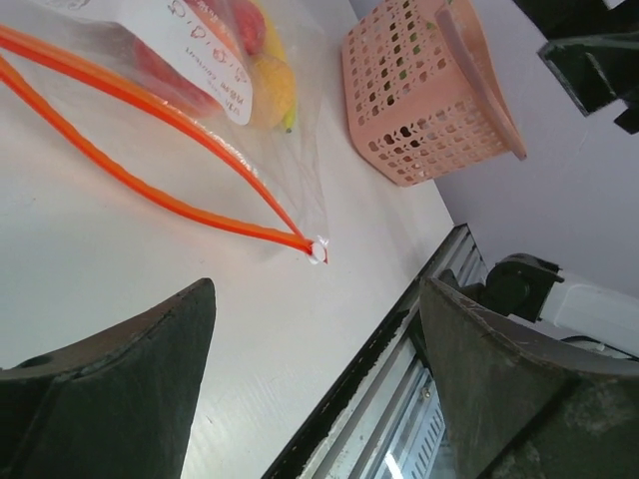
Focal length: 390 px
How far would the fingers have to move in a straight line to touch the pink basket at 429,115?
about 36 cm
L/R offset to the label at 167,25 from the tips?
left by 8 cm
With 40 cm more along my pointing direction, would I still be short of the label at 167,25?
nope
